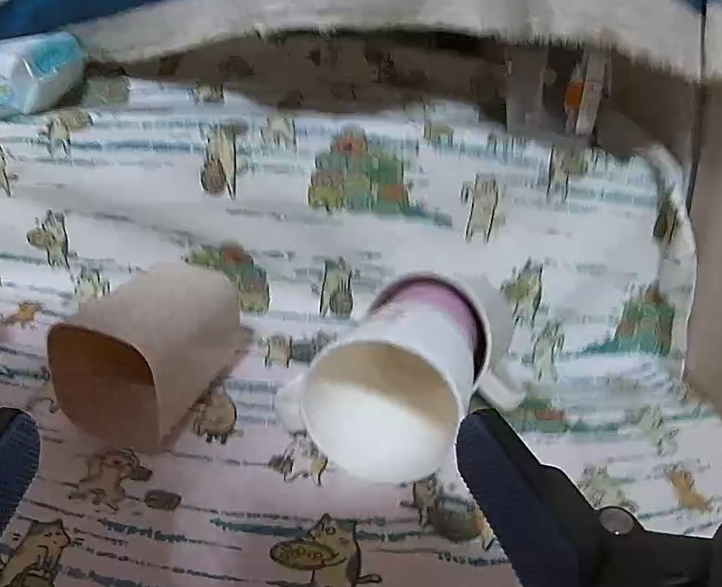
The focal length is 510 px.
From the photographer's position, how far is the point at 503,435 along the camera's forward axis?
3.98 inches

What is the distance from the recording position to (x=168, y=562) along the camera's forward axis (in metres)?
0.176

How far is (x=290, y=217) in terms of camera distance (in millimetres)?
369

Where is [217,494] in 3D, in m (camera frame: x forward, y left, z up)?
(0.219, 0.064, -0.096)

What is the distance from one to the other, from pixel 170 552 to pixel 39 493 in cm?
7.3

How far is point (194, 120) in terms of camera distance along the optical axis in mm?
340

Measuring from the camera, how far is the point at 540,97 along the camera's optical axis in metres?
0.353

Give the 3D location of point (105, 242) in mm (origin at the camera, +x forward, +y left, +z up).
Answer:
(369, 204, 41)

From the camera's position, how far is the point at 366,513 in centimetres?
22.1

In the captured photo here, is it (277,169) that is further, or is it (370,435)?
(277,169)

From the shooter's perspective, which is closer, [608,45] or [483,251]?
[608,45]

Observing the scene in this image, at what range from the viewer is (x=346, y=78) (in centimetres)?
47.5

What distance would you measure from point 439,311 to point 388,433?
0.227 ft

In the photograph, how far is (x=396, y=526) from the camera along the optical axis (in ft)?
0.706

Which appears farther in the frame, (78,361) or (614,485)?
(614,485)

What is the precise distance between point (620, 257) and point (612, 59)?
194 millimetres

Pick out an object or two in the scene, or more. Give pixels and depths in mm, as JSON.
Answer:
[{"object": "white mug", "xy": [390, 394], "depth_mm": 274}]

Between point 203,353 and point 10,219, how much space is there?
0.246 m
